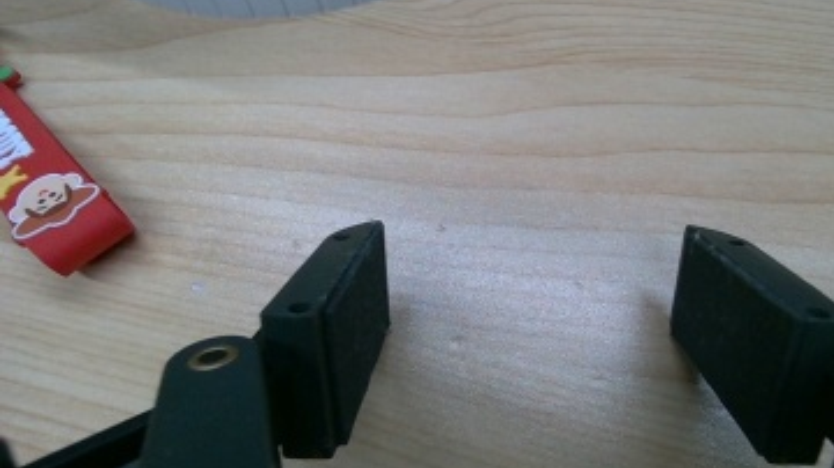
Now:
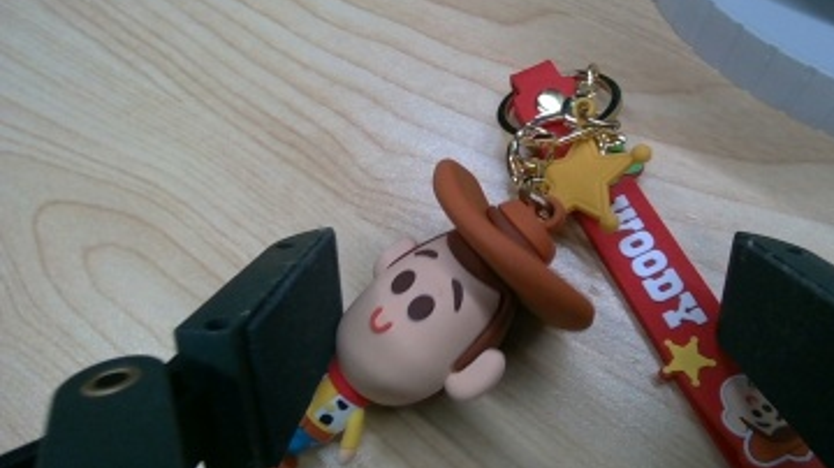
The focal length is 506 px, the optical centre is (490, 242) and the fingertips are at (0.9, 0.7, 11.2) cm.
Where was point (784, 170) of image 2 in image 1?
[156, 48]
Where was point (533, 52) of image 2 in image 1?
out of view
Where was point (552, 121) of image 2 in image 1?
out of view
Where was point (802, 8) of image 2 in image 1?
out of view
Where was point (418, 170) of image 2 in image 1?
out of view
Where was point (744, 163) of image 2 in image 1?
[123, 51]
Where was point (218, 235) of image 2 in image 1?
out of view
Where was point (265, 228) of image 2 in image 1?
out of view
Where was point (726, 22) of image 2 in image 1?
out of view
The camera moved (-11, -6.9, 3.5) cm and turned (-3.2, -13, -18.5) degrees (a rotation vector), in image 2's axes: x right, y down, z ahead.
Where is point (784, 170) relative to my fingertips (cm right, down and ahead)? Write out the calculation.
In image 1: (156, 48)
Lens distortion: small
Corrected for the turn = (156, 48) rotated by (3.2, 13, 18.5) degrees = (367, -36)
Shift in x = 367 − 784 = -417 px
Pixels from centre = 367 − 490 = -123 px
Depth = (focal length × move right − pixels from centre × move ahead) ÷ shift = (506 × (-11) − (-123) × 3.5) ÷ (-417) = (-5566 − (-430.5)) ÷ (-417) = -5135.5 ÷ (-417) = 12.3 cm
Right of the camera = (x − centre x) × depth ÷ focal length = (784 − 490) × 12.3 ÷ 506 = 7.1 cm
Down from the camera = (y − centre y) × depth ÷ focal length = (170 − 242) × 12.3 ÷ 506 = -1.8 cm
From the fingertips = (right, down, depth) − fingertips = (7.1, -1.8, 12.3) − (0.9, 0.7, 11.2) = (6.2, -2.5, 1.1) cm
Would closing now pinch that exact spot? no
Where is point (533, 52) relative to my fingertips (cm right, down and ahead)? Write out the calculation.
In image 1: out of view, so can't triangulate
Estimated depth ≈ 14.2 cm
Right of the camera = (x − centre x) × depth ÷ focal length = (533 − 490) × 14.2 ÷ 506 = 1.2 cm
Down from the camera = (y − centre y) × depth ÷ focal length = (52 − 242) × 14.2 ÷ 506 = -5.3 cm
From the fingertips = (right, down, depth) − fingertips = (1.2, -5.3, 14.2) − (0.9, 0.7, 11.2) = (0.3, -6.0, 3.0) cm
Would closing now pinch that exact spot? no
